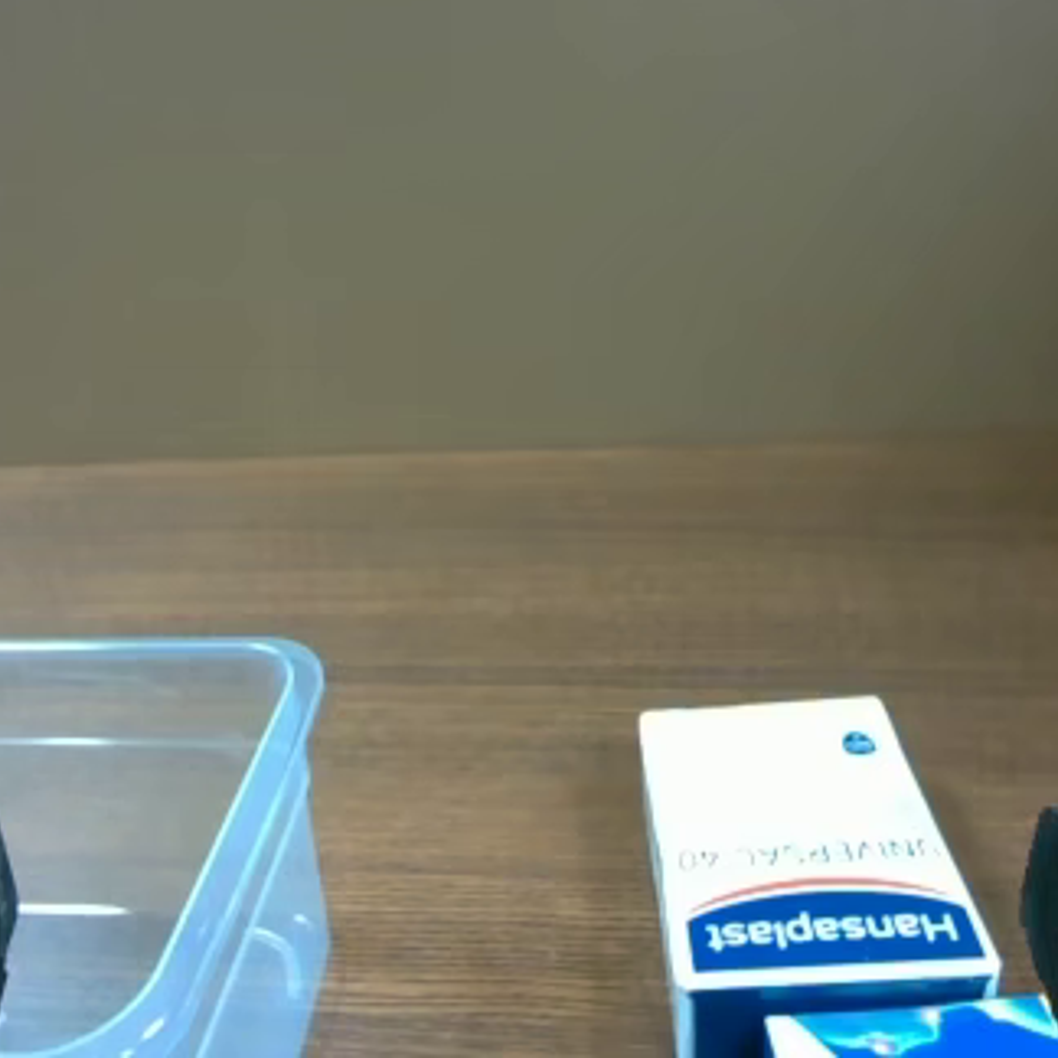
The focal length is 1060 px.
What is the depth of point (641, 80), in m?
0.543
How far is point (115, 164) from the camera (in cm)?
57.7
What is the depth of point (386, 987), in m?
0.304
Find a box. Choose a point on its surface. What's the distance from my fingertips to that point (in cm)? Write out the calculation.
Where the fingertips would meet: pixel (543, 855), depth ≈ 9.5 cm
Box: pixel (811, 896), depth ≈ 27.9 cm
Ahead = object depth − fingertip depth = 27.9 − 9.5 = 18.4 cm
Right of the fingertips ≈ 7.1 cm
Down from the fingertips ≈ 7.9 cm
Distance = √(ahead² + right² + down²) = √(18.4² + 7.1² + 7.9²) = 21.2 cm
